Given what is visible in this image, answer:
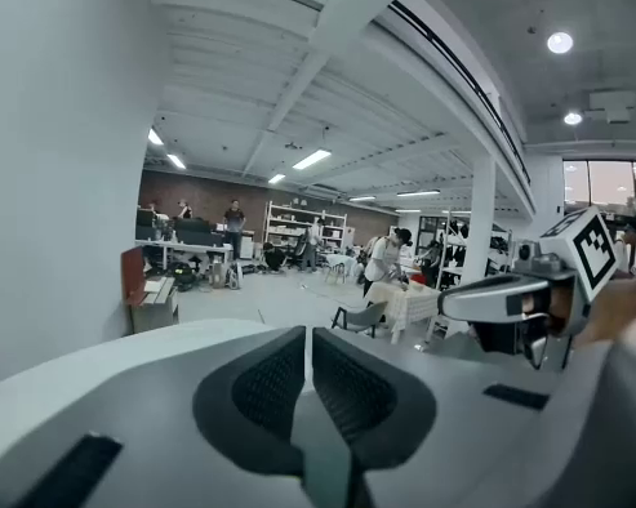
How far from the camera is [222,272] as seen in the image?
3144 millimetres

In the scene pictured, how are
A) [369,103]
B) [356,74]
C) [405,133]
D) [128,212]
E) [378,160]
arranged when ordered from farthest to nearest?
[378,160] → [405,133] → [369,103] → [356,74] → [128,212]

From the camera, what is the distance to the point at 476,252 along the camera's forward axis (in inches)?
77.91

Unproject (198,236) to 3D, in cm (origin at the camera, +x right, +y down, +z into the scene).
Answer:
(-199.0, -26.3, 290.2)

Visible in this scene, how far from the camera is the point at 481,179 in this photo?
1.908 m

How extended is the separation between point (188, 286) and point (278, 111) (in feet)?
9.345

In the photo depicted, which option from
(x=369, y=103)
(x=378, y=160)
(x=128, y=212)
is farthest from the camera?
(x=378, y=160)

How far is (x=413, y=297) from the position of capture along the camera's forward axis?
196.9 cm

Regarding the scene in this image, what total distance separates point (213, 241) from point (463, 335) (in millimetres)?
3879

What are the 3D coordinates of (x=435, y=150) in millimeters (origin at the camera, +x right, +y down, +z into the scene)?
(1672, -1423, 2295)

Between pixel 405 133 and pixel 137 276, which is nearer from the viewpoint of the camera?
pixel 137 276

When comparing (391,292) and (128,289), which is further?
(391,292)

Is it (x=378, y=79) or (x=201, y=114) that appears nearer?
(x=378, y=79)

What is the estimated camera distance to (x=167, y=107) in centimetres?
181.2

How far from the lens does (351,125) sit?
2.375 m

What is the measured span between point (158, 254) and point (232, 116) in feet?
8.982

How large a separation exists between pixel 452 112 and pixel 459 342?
2.388 meters

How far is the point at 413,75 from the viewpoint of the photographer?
104.4 centimetres

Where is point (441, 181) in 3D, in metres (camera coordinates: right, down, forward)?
(2.834, -1.600, 3.849)

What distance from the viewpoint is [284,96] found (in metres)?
1.690

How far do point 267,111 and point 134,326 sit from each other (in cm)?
279.5

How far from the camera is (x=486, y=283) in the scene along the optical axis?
0.194 meters

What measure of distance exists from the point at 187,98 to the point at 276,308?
315.8cm
